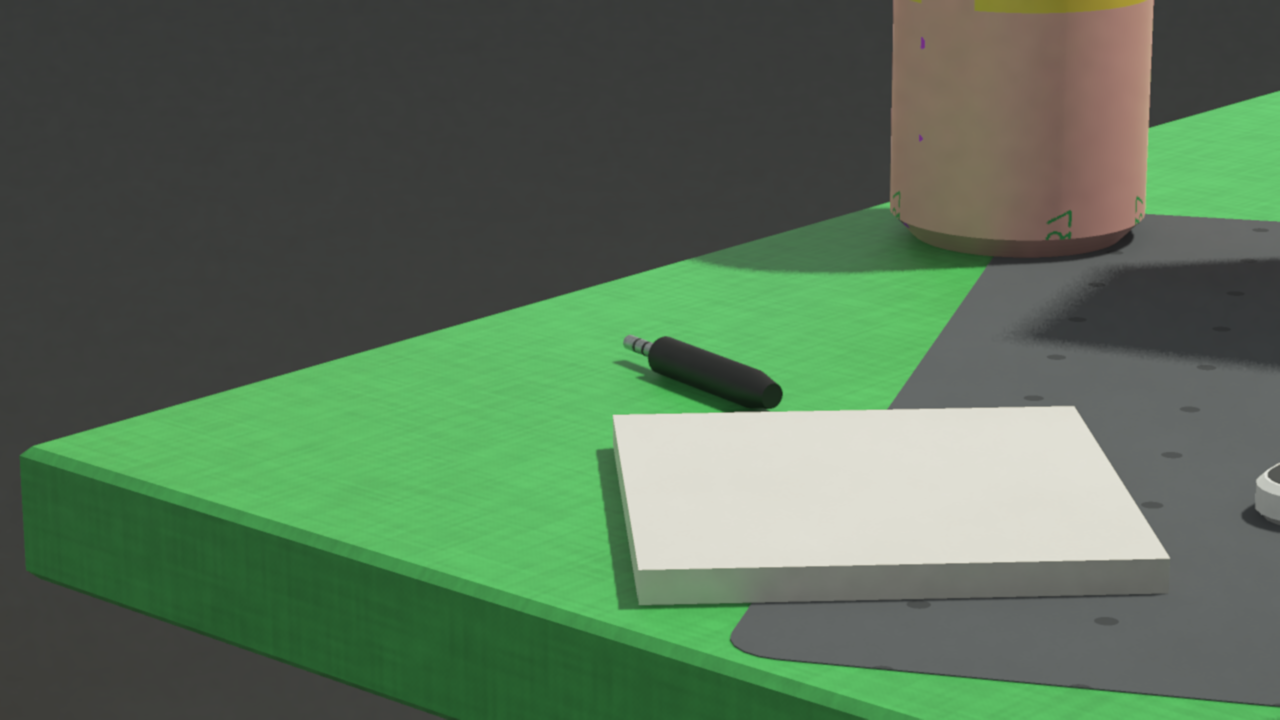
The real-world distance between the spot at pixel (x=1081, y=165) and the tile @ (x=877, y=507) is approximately 231 mm.
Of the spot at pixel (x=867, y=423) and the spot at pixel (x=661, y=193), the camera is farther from the spot at pixel (x=661, y=193).
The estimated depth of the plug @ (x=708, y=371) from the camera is 735 mm.
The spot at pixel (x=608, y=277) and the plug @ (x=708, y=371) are 2731 mm apart.
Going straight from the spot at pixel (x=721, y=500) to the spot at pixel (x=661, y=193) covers 3198 mm.
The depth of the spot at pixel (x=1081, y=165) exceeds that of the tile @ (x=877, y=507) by 207 mm.
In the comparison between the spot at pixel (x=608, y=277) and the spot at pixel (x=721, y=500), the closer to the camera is the spot at pixel (x=721, y=500).
